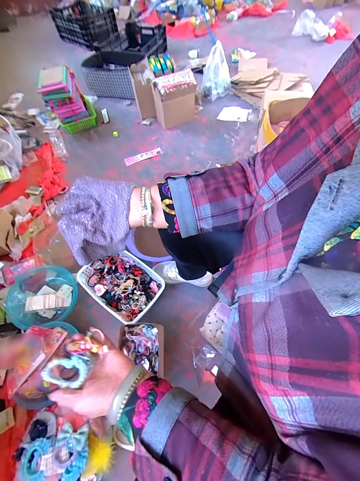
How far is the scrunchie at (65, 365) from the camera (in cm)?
30.3
